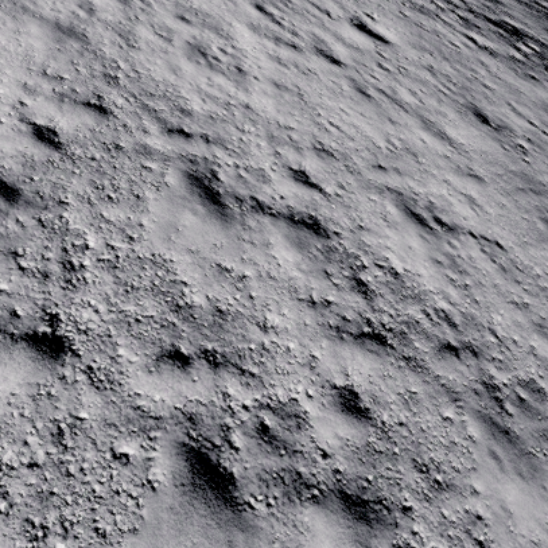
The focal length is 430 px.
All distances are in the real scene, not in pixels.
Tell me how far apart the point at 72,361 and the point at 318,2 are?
13.0m

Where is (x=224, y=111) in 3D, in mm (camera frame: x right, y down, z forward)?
(-968, -3256, 8391)

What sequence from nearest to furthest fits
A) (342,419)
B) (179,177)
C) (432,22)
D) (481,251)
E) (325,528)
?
(325,528) < (342,419) < (179,177) < (481,251) < (432,22)

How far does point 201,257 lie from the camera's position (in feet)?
21.0

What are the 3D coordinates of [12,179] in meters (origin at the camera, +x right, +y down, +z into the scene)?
(-3.44, -1.31, 6.15)

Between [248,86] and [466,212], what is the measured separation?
5524mm

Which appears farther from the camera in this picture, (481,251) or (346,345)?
(481,251)

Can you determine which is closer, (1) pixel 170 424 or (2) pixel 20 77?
(1) pixel 170 424

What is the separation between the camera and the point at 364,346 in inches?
252

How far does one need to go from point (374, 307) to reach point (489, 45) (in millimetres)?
14822

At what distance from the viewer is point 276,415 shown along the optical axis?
18.2 feet

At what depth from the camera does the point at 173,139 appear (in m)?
7.51

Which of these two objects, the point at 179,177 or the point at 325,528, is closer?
the point at 325,528

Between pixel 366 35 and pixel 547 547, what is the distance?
13.1 m

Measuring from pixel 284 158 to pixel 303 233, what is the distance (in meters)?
1.84

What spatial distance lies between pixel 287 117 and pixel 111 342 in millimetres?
5837

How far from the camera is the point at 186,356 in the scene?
559 cm

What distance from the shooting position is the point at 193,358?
560cm

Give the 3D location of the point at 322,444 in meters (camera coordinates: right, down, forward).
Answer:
(0.63, 2.03, 5.51)

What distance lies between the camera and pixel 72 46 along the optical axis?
799cm

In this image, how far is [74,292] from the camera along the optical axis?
5.60 m

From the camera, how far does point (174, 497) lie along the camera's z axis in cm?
482

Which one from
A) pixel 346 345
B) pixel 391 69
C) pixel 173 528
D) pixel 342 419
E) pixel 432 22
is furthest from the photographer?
pixel 432 22
